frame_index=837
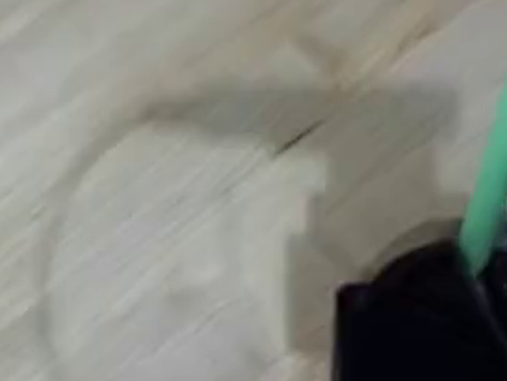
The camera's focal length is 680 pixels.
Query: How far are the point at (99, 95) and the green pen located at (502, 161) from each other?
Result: around 25.3 cm
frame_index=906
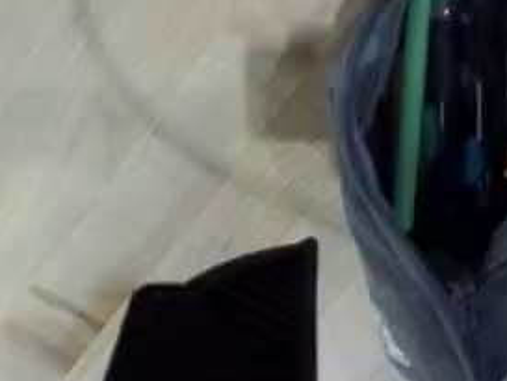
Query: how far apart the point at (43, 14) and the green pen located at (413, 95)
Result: around 18.1 cm
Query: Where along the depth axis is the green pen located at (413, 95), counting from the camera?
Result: around 28.6 cm
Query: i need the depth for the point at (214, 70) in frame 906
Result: around 33.8 cm
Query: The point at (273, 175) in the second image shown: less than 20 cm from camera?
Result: no
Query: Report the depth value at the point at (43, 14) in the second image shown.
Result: around 33.7 cm
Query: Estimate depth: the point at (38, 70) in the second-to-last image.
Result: around 38.3 cm
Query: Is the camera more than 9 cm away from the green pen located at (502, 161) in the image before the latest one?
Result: yes
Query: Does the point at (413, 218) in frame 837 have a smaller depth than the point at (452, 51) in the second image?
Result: no
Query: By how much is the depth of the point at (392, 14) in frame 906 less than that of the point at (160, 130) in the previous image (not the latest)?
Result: 11.6 cm
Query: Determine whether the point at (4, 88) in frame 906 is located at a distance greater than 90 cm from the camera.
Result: no
